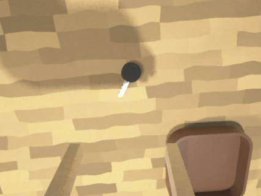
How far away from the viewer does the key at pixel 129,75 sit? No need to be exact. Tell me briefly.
That's 233 mm.
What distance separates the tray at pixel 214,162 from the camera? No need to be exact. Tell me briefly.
I'd say 272 mm.
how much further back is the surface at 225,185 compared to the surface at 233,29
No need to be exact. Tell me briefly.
Something like 56 mm.
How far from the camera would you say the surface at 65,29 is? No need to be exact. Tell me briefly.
I'd say 220 mm.
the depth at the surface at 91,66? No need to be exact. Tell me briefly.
Somewhere near 232 mm.
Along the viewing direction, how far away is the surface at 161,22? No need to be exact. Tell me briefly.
About 222 mm from the camera.
